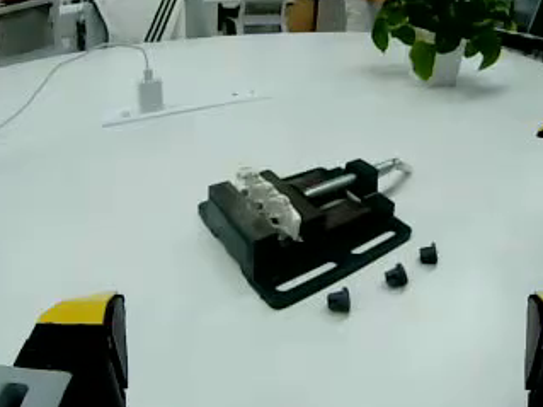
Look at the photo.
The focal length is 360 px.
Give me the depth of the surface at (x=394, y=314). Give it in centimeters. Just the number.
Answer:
25
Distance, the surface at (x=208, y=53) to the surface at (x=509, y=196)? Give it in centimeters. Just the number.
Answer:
85
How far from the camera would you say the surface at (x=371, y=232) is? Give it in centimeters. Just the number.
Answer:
31
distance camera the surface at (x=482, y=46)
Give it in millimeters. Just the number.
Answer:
655
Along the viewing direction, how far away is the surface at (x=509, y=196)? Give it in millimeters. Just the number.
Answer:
374
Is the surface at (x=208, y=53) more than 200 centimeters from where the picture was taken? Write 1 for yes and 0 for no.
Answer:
0
